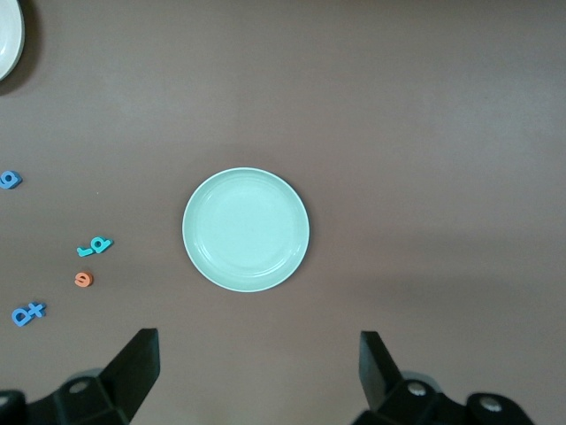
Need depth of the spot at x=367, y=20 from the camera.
The camera sees the spot at x=367, y=20 at a depth of 498 millimeters.
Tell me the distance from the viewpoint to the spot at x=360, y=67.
The image puts the spot at x=360, y=67 at a depth of 509 millimeters.
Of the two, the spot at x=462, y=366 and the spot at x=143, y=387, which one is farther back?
Between the spot at x=462, y=366 and the spot at x=143, y=387, the greater distance from the camera belongs to the spot at x=462, y=366.
